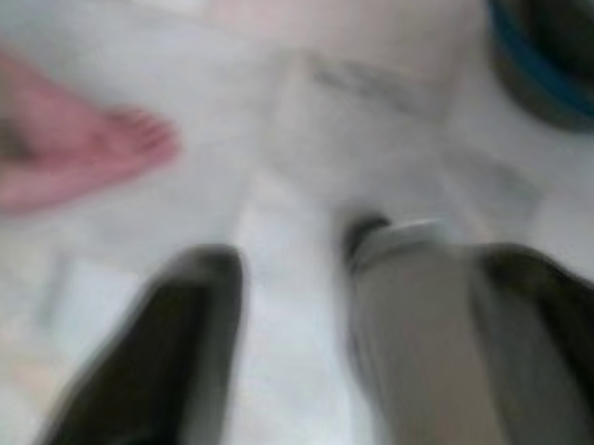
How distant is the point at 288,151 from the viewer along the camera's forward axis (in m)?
0.650

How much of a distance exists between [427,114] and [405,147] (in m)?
0.045

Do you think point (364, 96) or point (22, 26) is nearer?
point (364, 96)

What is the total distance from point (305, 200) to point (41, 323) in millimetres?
360

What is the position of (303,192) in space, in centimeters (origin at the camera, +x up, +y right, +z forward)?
(3.5, 0.7, 64.3)

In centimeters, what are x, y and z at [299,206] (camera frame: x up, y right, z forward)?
(1.9, 0.2, 64.3)

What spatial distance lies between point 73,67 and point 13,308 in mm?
324

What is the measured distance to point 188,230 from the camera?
66.2 centimetres

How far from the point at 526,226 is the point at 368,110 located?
0.721ft

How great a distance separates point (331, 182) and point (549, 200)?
24.2cm

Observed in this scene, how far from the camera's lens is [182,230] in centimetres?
66.3

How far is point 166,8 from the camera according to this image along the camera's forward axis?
0.704 metres

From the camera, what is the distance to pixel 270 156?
65.3cm

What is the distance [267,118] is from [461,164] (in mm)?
231

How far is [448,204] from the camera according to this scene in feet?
2.026

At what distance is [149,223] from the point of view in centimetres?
67.2

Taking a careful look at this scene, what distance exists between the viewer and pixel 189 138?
2.210ft

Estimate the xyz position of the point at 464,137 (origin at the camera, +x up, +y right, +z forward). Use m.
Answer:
(0.096, 0.189, 0.621)

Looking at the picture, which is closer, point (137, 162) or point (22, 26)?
point (137, 162)

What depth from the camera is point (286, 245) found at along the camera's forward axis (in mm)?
641
